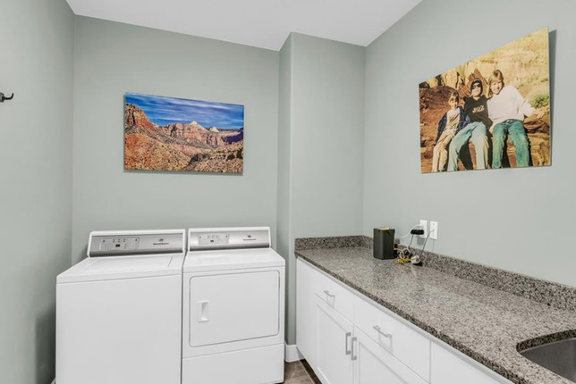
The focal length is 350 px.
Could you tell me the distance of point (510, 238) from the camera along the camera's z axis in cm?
153

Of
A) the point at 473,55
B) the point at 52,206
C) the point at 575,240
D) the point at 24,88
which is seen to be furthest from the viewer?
the point at 52,206

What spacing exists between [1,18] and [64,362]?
178cm

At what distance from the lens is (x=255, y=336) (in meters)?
2.49

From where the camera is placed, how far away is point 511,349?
95 centimetres

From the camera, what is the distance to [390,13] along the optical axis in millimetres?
2446

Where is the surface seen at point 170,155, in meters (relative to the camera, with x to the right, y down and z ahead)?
(-0.89, -0.29, 3.00)

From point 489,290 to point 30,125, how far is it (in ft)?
8.40

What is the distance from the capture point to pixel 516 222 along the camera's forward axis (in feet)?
4.92

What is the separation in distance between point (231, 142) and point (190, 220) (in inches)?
28.5

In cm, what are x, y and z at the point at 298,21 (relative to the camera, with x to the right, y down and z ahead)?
(11, -129, 267)

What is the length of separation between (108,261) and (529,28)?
283cm

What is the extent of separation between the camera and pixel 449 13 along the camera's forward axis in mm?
1963

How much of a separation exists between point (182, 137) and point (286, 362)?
1987 mm

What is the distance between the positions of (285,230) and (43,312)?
1577mm

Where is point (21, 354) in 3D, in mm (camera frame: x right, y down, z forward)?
(-1331, 836, 2074)

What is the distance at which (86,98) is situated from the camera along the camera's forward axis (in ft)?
9.48

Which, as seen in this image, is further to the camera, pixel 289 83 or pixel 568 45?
pixel 289 83

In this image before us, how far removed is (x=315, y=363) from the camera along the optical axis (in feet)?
7.82

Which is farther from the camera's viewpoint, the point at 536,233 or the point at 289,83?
the point at 289,83

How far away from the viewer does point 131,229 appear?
2.96 meters

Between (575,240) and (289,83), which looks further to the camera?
(289,83)

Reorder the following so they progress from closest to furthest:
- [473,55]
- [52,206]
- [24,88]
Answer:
[473,55]
[24,88]
[52,206]
